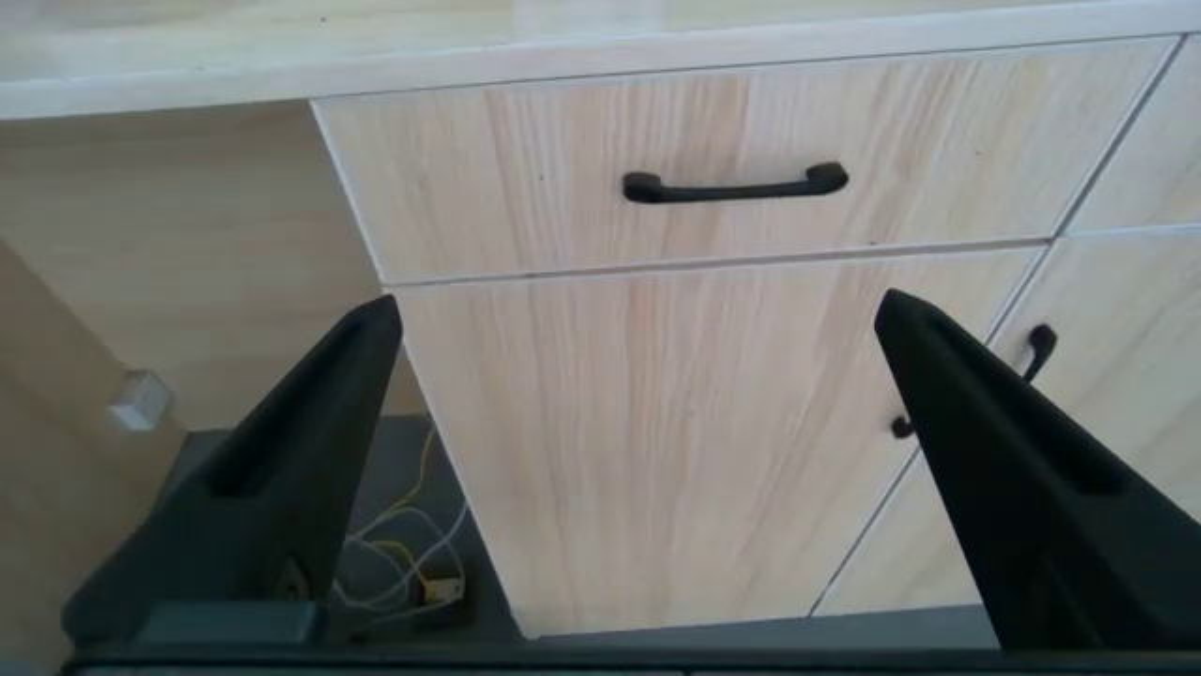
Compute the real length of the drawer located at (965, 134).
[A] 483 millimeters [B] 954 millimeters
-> A
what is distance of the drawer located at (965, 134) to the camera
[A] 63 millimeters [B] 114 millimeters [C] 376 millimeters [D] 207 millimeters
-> C
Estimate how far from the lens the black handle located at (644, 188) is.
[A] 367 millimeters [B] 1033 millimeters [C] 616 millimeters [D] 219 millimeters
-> A
